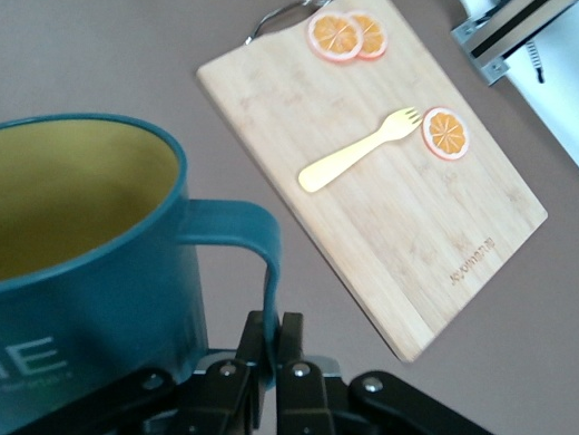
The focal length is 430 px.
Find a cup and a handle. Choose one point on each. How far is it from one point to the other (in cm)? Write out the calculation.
Cup: at (74, 228), depth ≈ 14.6 cm
Handle: at (324, 170), depth ≈ 40.0 cm
Gap in the image plane ≈ 10.4 cm
Depth gap = 40.0 - 14.6 = 25.4 cm
Distance = √(gap in the image plane² + depth gap²) = √(10.4² + 25.4²) = 27.4 cm
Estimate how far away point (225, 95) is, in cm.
39.5
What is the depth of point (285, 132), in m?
0.404
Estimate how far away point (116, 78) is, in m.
0.385
